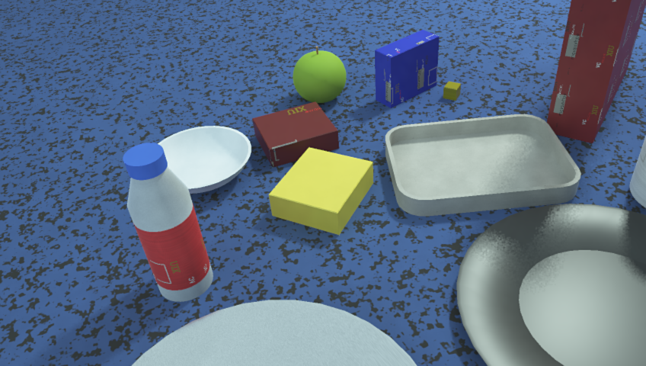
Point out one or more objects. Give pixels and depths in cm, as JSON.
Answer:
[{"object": "bottle", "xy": [167, 224], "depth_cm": 43.5}, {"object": "box", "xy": [295, 133], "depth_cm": 63.5}, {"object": "bowl", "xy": [206, 156], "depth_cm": 65.2}]

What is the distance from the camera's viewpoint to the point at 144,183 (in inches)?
16.54

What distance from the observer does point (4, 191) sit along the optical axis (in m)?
0.64

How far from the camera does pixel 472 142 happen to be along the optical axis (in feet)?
2.08

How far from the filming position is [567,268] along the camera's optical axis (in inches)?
18.89

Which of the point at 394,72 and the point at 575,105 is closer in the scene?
the point at 575,105

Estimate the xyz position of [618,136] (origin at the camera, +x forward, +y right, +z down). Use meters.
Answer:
(0.628, 0.332, -0.053)

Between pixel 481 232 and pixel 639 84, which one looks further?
pixel 639 84

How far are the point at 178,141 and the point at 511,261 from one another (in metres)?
0.39

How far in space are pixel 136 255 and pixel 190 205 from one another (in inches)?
4.93

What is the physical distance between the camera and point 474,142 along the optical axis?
0.63m

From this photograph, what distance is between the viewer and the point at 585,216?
51.5 cm

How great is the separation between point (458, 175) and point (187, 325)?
1.030ft

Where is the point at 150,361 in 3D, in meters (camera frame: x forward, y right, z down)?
(0.420, -0.129, 0.133)

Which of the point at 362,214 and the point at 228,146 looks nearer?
the point at 362,214

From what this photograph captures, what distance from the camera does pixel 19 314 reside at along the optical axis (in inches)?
19.36

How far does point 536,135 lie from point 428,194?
0.17 m

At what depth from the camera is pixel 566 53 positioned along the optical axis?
0.58m
